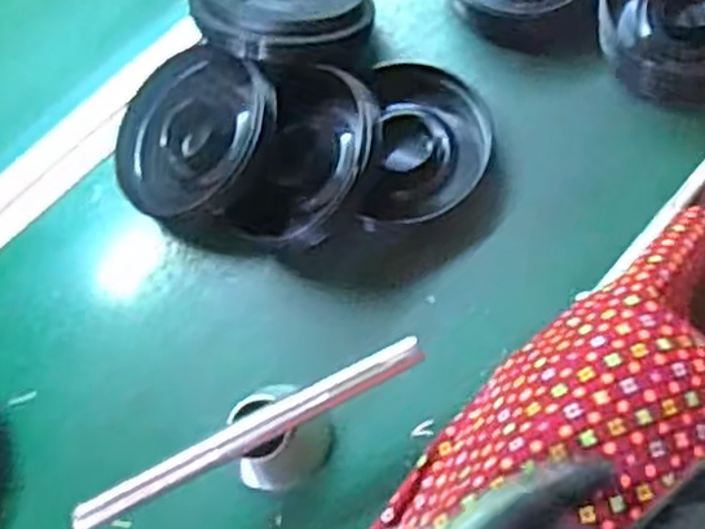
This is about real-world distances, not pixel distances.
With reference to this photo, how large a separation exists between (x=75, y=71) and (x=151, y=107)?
0.313 ft

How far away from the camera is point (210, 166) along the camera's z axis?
1.980ft

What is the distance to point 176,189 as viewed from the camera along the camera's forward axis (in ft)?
2.016

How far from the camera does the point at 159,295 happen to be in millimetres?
609

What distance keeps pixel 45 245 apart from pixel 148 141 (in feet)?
0.326

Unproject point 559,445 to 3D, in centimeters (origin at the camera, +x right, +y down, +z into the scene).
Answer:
(10.2, 8.8, 41.0)

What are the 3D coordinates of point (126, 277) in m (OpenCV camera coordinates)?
(-0.145, 0.006, 0.616)

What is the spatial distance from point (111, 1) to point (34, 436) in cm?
32.4

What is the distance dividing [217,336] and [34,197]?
0.578ft

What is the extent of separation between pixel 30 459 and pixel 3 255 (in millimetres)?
146

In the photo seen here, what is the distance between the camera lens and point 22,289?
0.634 metres

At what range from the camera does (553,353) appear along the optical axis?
18.01 inches

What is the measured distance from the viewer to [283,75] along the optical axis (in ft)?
1.875

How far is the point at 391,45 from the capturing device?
2.087 ft

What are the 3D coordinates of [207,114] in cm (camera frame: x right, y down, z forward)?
(-9.4, -10.5, 60.7)

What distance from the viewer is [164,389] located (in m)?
0.594

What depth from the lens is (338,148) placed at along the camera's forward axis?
1.872 ft
